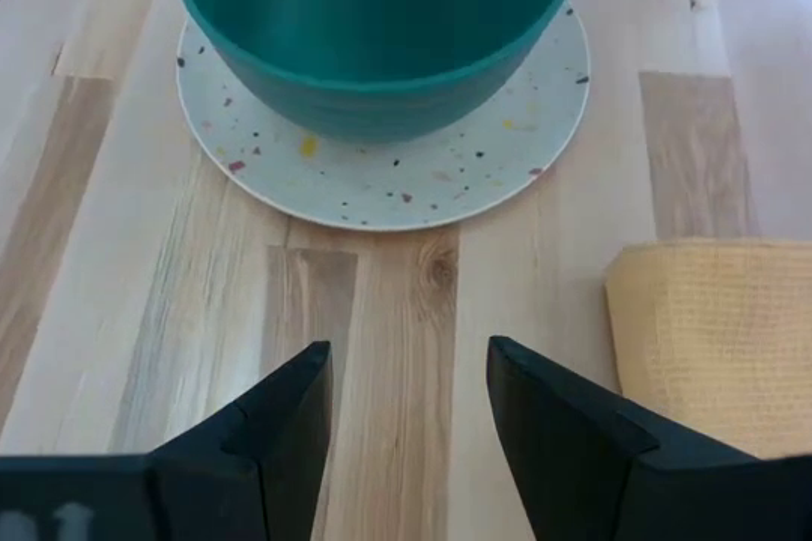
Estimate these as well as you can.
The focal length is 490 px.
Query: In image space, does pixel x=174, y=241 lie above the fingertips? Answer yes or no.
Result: Yes.
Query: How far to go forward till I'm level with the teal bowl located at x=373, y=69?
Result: The along-axis distance from the fingertips to the teal bowl located at x=373, y=69 works out to 6.4 in.
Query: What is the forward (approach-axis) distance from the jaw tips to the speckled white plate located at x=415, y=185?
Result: Along where the gripper points, the separation between its tips and the speckled white plate located at x=415, y=185 is 4.9 in.
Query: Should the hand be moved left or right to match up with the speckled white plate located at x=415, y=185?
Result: With the gripper as reference, the speckled white plate located at x=415, y=185 sits to the right.
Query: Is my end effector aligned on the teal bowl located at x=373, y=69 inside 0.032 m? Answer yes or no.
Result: No
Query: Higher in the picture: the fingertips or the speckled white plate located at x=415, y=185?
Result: In the picture, the speckled white plate located at x=415, y=185 appears higher than the fingertips.
